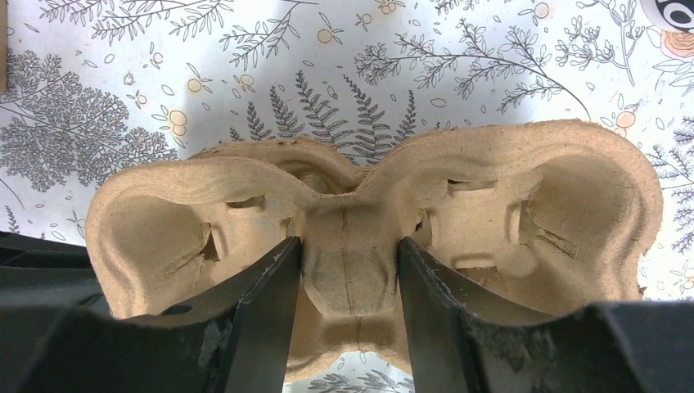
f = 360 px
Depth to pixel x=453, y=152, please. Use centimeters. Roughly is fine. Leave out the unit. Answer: 12
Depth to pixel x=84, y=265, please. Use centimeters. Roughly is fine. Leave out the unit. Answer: 17
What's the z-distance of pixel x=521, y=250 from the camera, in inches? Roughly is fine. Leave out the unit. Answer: 6
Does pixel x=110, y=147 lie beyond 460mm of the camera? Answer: no
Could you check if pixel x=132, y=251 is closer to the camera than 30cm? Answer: yes
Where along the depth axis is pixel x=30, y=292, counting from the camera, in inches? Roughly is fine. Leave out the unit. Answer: 6
